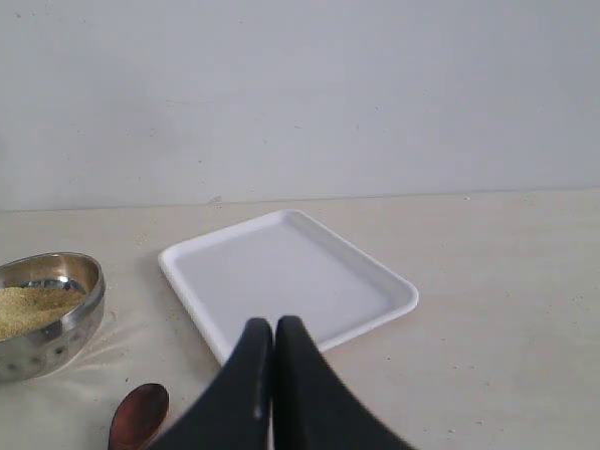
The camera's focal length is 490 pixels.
Operator: the spoon at <141, 414> relative to the jaws, all three axes please
(Unit: centimeters) Count left and down and forward as positive.
Robot: [+9.9, +19.7, +20.1]
Operator: Is the millet bowl at <29, 356> right of the gripper or left of it?
Robot: left
Operator: sideways offset the white tray at <274, 265> vs gripper
(Unit: centimeters) Count left as positive.
Robot: -0.4
Operator: Teleop check — nudging the hand 20 centimetres forward, would it still be short of the millet bowl at <29, 356>? Reply YES or NO.
Robot: YES
Operator: Please tell me the depth of the white tray at <274, 265> as seen from the camera. (Unit: centimeters)
Robot: 55.2
